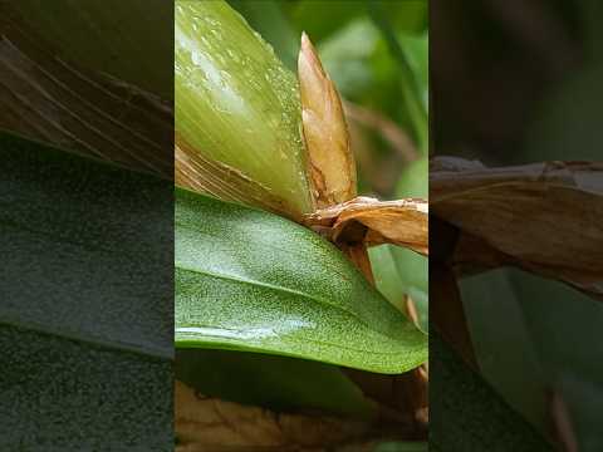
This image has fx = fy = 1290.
Question: From the image, estimate how long the dried leaf sheath near [324, 132] really is.
Answer: approx. 1.2 inches

Question: camera to the dried leaf sheath near [324, 132] distance pls
Answer: approx. 9.0 inches

